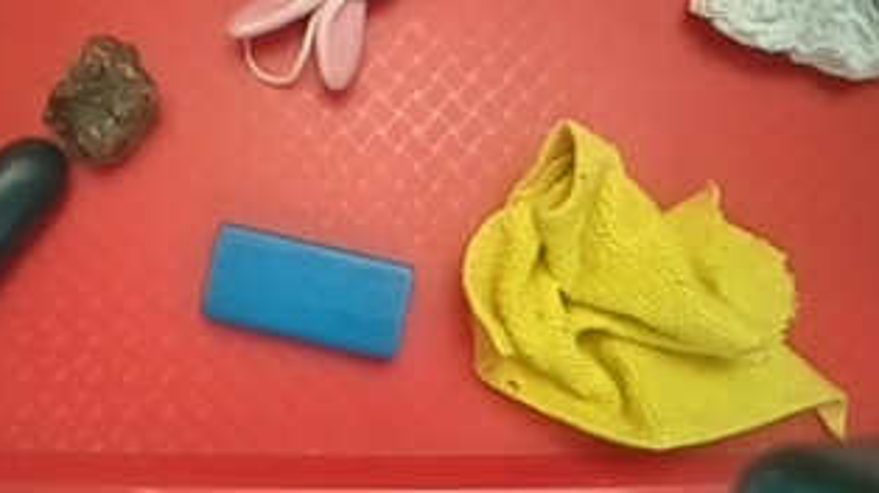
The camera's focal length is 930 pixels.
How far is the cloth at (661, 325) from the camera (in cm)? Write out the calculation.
Physical span ≈ 7.7 cm
Endpoints: (608, 442), (719, 200)
Span in pixels = √((719 - 608)² + (442 - 200)²) = 266 px
Distance from the camera = focal length × physical span / span in pixels = 930 × 7.7 / 266 = 26.9 cm
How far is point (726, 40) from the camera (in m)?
0.286
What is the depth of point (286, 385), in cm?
28.0
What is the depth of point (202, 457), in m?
0.277
